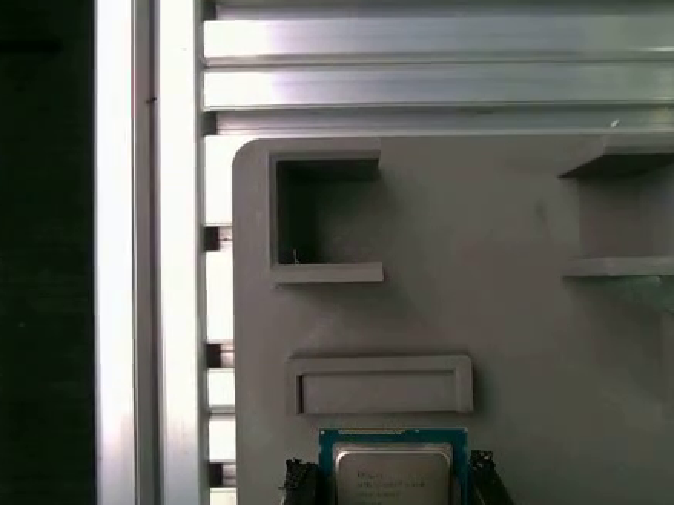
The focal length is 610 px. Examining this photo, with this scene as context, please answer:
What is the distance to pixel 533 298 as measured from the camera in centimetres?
19.8

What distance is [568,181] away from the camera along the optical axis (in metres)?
0.199

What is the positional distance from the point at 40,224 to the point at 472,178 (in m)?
1.051

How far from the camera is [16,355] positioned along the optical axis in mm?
1076

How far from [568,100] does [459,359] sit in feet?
0.322

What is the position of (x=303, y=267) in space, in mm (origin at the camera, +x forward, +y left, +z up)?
(163, 9, -4)

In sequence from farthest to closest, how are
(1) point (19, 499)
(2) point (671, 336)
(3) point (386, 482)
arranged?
(1) point (19, 499) > (2) point (671, 336) > (3) point (386, 482)

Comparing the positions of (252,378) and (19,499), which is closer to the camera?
(252,378)

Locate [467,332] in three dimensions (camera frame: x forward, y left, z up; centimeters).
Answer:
(19.8, -4.3, -2.6)

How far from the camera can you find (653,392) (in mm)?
197

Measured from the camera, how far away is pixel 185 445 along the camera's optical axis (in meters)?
0.208

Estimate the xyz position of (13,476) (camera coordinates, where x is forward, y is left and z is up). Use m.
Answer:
(1.068, 0.562, -0.390)

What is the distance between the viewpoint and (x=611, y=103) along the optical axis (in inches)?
8.16

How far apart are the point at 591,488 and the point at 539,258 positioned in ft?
0.255

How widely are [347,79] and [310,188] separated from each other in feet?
0.136

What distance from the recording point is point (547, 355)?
19.8 centimetres

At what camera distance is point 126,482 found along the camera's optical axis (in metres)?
0.207

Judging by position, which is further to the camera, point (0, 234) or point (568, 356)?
point (0, 234)

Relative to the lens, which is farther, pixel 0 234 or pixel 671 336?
pixel 0 234

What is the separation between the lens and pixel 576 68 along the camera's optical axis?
208mm

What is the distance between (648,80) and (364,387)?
0.474 ft

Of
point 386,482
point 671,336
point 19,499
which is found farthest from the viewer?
point 19,499

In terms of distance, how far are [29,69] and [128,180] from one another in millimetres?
1047
